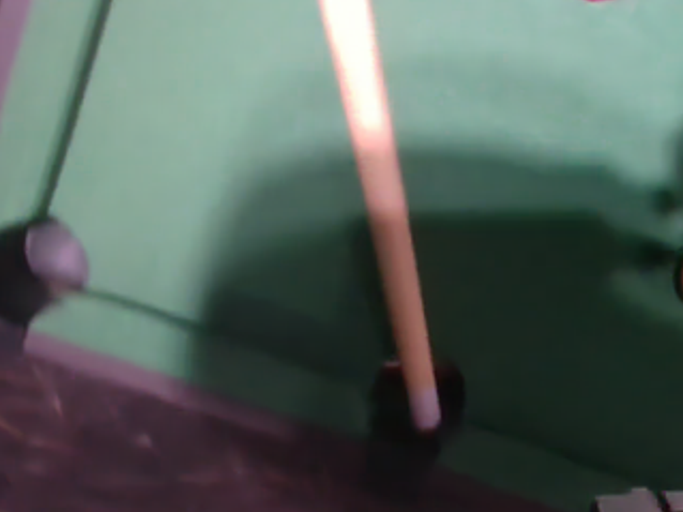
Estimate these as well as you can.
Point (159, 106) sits 35.3 cm from the camera.
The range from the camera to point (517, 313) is 35.5 cm.
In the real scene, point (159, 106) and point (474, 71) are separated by 11.0 cm, point to point.
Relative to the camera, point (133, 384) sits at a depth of 35.9 cm.
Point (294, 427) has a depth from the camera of 35.7 cm.
